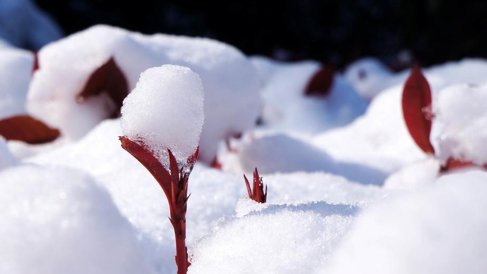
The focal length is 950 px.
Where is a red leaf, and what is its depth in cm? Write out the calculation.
Pixel: (418, 109)
Opposite edges: (414, 65), (423, 151)
Apparent span = sqrt((423 - 414)**2 + (151 - 65)**2) = 86 px
Actual span ~ 4.5 cm
Distance from the camera = focal length * actual span / apparent span = 950 * 4.5 / 86 = 49.7 cm
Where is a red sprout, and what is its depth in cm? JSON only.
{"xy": [173, 198], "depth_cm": 30.0}
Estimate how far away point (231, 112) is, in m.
0.526
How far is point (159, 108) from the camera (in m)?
0.288
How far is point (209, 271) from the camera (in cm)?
28.2
